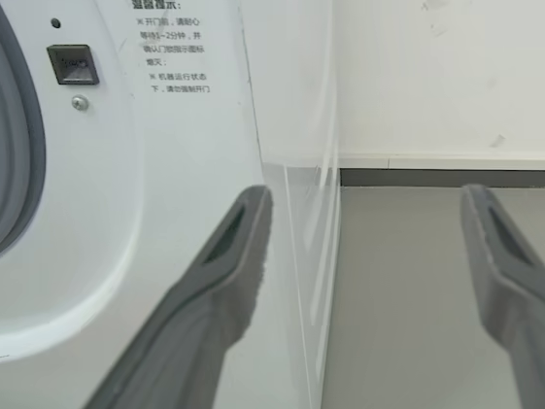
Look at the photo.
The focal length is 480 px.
(1) How far from the camera would you say the dark skirting at <516, 176> is? Tell me briefly.
Solution: Around 89.4 cm.
(2) Please verify whether the lens is less than 60 cm from the spot at <377, 199>. (yes/no)
Solution: no
(3) How far into the scene is the spot at <241, 373>, counting from the camera? Answer in a sentence.
Solution: The camera is 39.6 cm from the spot at <241, 373>.
(4) The spot at <109, 213> and the spot at <238, 37>: which is further from the camera? Answer in a sentence.
Solution: The more distant is the spot at <109, 213>.
(5) Please estimate how far the dark skirting at <516, 176> lies from the spot at <539, 399>. Tell me briefly.
Solution: Roughly 94.3 cm.
(6) What's the depth to the spot at <414, 335>? Tell me briefly.
Solution: Depth: 68.1 cm.
